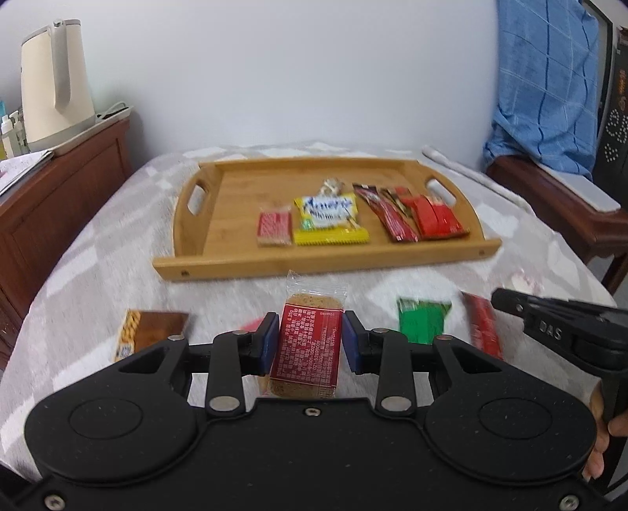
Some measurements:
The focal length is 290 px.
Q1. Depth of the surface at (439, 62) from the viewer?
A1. 57.4 cm.

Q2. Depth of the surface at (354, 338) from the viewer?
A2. 11.0 cm.

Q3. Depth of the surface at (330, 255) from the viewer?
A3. 27.1 cm.

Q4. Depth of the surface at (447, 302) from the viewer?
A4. 26.5 cm.

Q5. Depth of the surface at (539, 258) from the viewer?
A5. 32.8 cm.

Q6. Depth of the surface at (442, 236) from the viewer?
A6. 29.8 cm.

